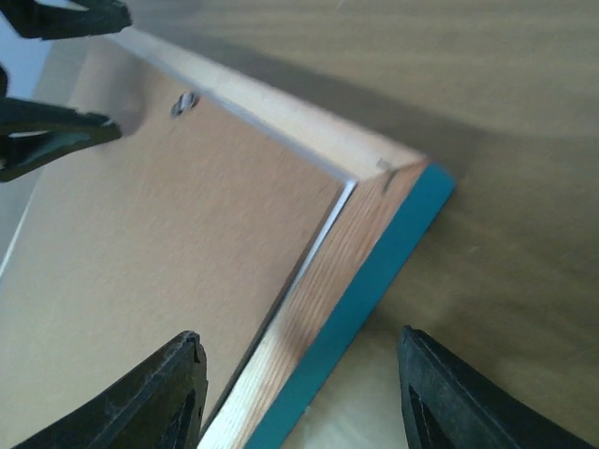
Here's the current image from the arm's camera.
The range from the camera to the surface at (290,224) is 0.118 metres.
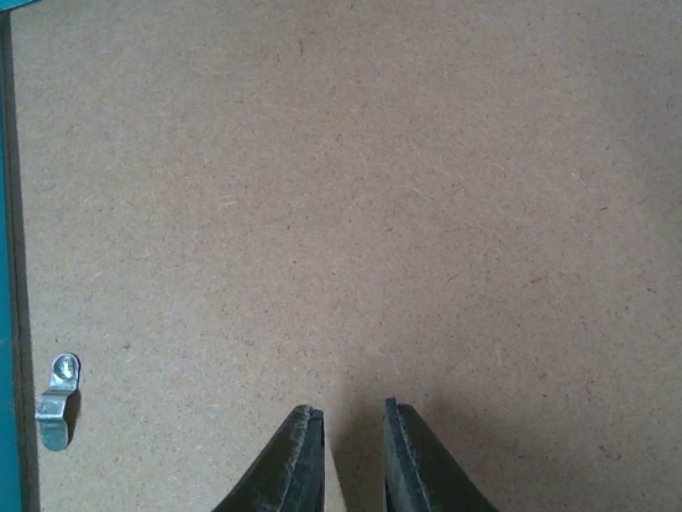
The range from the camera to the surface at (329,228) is 0.113 metres.
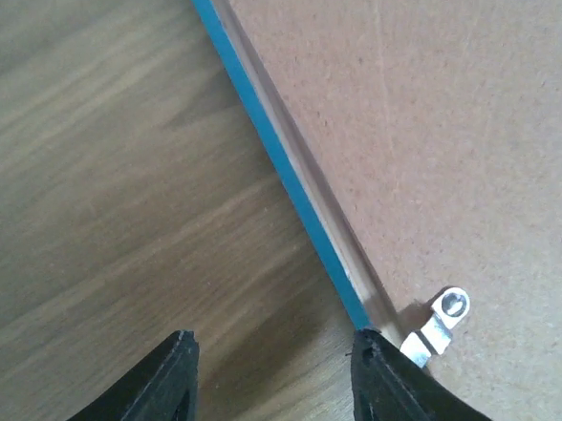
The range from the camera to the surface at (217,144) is 0.109 metres.
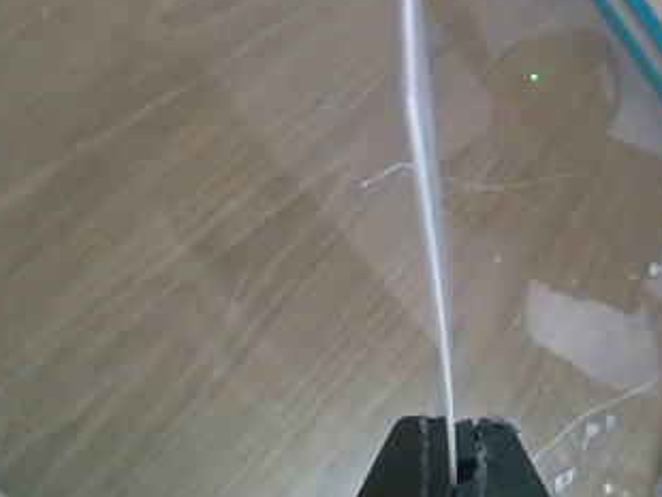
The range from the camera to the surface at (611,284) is 0.343 metres.
